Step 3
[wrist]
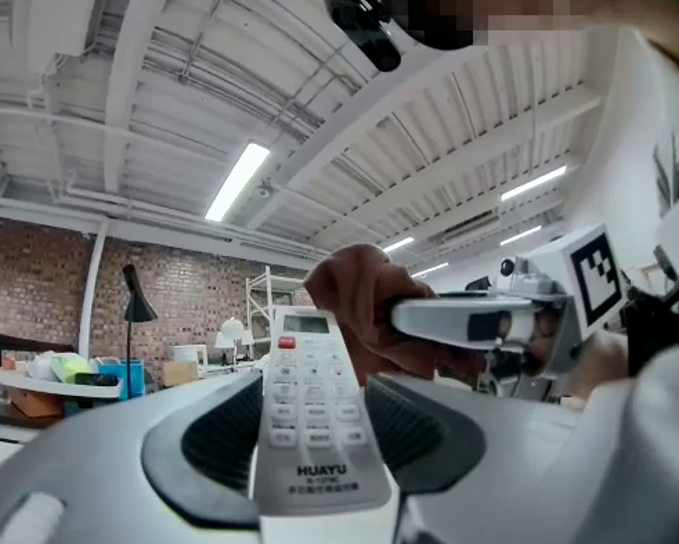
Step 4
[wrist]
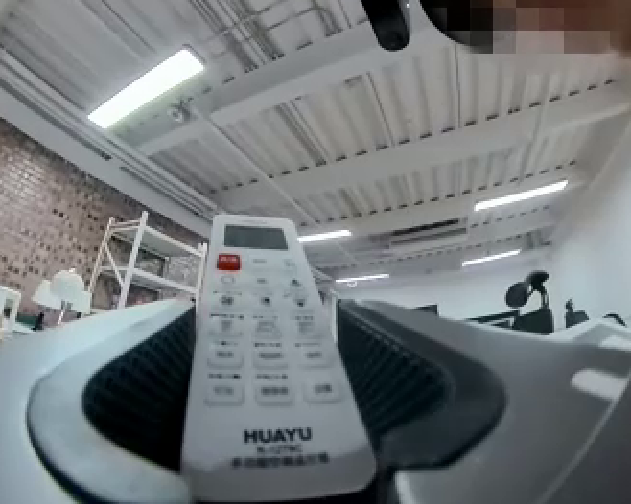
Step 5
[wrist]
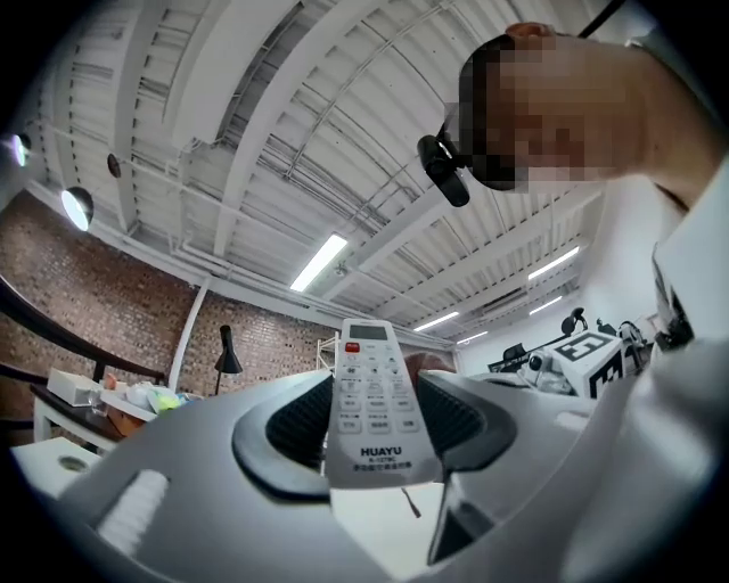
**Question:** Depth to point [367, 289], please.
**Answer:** 3.56 m.

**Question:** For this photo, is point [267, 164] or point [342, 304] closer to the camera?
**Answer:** Point [267, 164].

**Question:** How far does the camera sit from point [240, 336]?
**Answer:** 2.24 m.

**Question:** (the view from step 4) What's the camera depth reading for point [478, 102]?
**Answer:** 2.47 m.

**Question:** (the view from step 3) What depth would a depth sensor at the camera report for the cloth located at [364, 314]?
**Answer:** 0.15 m.

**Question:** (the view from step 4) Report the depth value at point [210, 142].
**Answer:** 2.93 m.

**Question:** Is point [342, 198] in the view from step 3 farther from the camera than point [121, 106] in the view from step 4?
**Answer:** Yes.

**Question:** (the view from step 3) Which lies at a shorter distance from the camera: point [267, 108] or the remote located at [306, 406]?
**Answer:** The remote located at [306, 406].

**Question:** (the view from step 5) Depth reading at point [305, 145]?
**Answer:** 1.39 m.

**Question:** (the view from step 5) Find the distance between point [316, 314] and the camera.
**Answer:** 3.42 m.

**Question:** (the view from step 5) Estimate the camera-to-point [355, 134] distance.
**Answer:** 1.36 m.

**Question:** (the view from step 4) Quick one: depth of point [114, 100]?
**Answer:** 1.51 m.

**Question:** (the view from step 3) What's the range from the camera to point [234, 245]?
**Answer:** 3.14 m.

